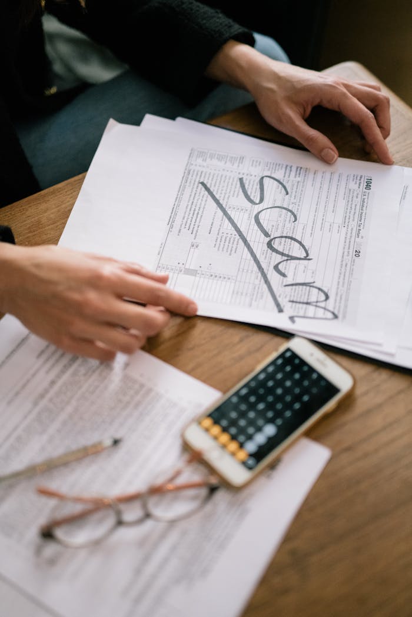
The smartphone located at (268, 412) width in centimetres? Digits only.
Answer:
5.8
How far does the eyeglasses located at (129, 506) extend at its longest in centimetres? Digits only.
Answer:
12.9
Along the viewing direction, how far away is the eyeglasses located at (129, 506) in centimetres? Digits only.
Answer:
49.0
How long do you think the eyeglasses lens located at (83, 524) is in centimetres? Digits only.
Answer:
4.4
